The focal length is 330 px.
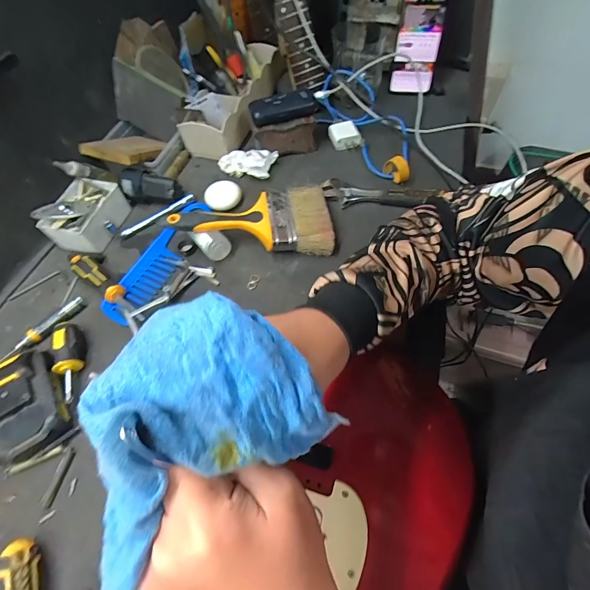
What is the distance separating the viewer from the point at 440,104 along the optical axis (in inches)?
23.82

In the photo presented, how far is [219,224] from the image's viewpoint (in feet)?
1.472

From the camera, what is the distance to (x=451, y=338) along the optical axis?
0.780 metres

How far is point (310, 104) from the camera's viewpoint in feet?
1.706

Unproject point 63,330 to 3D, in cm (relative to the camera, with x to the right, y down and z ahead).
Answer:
(-28.1, 4.3, 40.2)

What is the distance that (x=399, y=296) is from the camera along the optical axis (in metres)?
0.269

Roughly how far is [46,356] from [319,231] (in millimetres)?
370

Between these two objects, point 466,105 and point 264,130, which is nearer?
point 264,130

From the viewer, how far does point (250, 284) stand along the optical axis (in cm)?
45.1

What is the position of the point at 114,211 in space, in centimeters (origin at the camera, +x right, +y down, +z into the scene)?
(-27.5, -12.8, 50.3)

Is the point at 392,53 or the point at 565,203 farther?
the point at 392,53

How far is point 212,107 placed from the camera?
53.9 cm

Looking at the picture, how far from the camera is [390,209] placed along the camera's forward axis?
0.496 meters

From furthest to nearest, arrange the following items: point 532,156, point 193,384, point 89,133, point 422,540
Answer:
point 532,156 → point 89,133 → point 422,540 → point 193,384

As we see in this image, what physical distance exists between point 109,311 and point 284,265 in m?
0.242

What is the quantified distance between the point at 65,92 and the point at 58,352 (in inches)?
15.42

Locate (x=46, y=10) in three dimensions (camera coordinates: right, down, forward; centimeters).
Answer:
(-33.3, -38.1, 44.3)

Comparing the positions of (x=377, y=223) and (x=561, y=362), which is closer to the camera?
(x=561, y=362)

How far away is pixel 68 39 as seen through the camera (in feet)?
1.565

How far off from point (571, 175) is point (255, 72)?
58.7 cm

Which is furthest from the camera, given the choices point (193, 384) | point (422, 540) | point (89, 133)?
point (89, 133)

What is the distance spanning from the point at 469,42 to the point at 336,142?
0.354 meters

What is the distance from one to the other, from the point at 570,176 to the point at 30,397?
537mm
